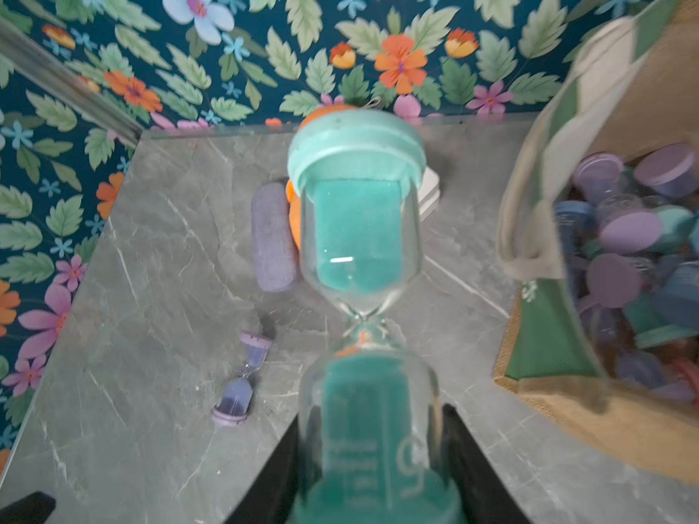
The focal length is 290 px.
Taking 0.3 m as the threshold, is pixel [212, 39] beyond it from the camera? Reply YES or NO.
YES
Taking 0.2 m as the threshold, is pixel [186, 403] beyond it from the camera? Reply YES or NO.
YES
Taking 0.3 m as the threshold, is pixel [82, 384] beyond it from the camera? Reply YES or NO.
YES
